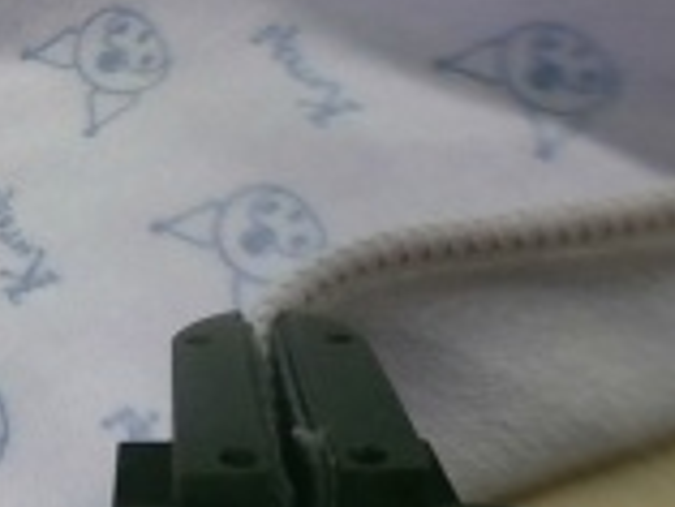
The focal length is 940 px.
- Given 310 mm, is the folded-over hem near <647, 216> nearer the camera than that? Don't guess: give 'missing' if it isn't shown.
- yes
